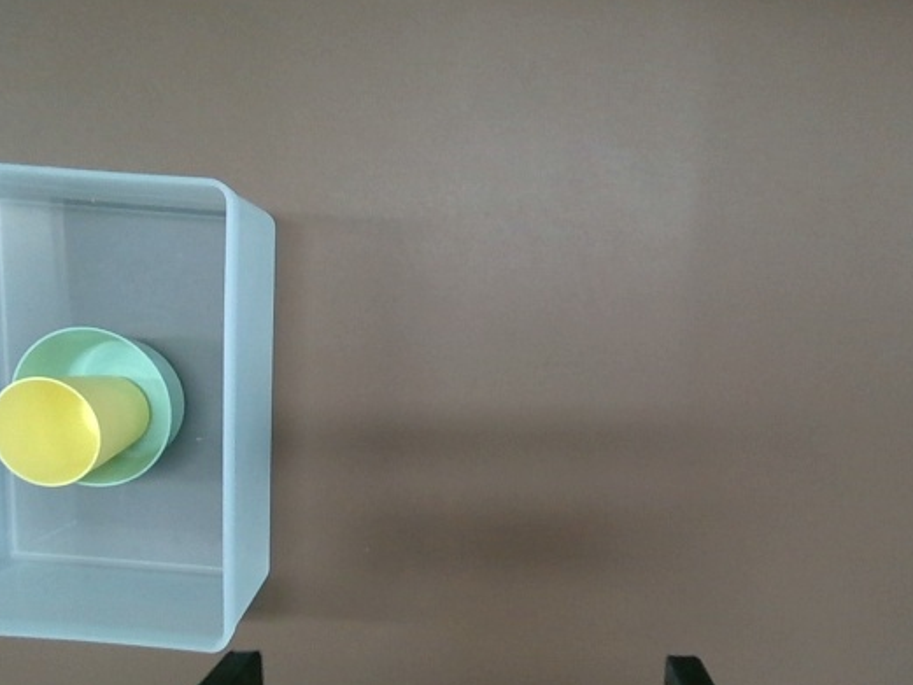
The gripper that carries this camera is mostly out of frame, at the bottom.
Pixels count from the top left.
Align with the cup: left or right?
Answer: left
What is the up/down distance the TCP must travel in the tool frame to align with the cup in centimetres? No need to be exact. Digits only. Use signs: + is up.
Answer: 2
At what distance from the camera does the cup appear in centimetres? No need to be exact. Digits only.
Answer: 46
